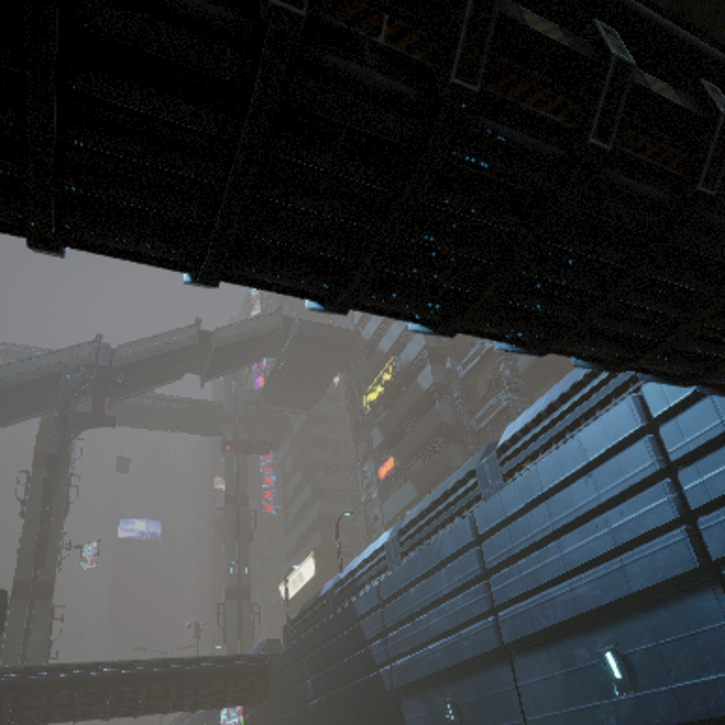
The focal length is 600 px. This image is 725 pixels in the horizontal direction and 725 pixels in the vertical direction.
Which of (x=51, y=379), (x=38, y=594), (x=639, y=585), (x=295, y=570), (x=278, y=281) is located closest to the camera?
(x=278, y=281)

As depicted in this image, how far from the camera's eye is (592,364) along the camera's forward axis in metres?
8.15

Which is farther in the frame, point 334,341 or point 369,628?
point 334,341

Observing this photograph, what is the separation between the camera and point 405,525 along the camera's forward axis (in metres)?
19.8

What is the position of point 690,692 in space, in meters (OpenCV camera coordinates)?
(5.68, 5.71, 9.49)

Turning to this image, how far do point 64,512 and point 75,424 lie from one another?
6.32 m

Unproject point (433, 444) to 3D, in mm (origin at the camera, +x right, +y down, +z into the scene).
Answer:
(4559, 5391, 37290)

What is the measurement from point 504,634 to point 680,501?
227 inches

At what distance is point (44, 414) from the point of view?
42.8m

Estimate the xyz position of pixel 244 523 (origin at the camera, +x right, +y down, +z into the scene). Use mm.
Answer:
(-10973, 15367, 55038)

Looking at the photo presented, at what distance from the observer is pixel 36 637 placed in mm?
34066

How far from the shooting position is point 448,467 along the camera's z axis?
34641mm

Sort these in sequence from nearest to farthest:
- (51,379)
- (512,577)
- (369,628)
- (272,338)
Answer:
(512,577), (369,628), (51,379), (272,338)

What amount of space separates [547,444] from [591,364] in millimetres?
6971

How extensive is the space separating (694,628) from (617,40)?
30.3ft

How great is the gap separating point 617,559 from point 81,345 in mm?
38608

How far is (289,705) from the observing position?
84.4 feet

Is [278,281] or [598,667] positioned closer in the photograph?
[278,281]

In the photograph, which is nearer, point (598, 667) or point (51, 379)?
point (598, 667)

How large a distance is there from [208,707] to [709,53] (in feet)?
103

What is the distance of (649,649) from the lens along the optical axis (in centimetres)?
1037

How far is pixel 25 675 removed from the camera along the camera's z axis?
81.1 feet

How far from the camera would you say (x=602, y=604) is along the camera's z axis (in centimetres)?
1129
